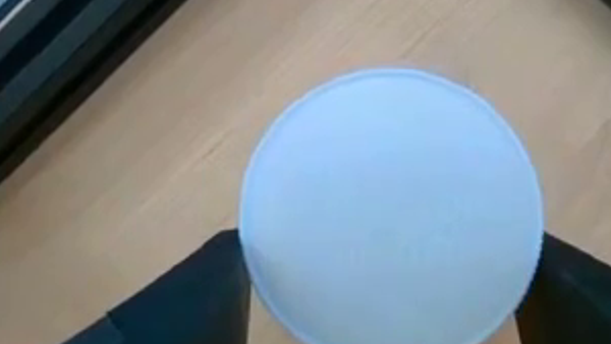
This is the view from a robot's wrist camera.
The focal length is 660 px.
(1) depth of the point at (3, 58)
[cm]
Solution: 16.6 cm
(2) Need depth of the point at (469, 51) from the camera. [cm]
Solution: 16.1 cm
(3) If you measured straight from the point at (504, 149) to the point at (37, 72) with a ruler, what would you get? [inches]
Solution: 4.8 in
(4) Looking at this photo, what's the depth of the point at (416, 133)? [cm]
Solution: 9.5 cm
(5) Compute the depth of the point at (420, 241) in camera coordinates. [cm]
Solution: 9.4 cm
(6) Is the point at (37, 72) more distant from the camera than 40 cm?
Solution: No
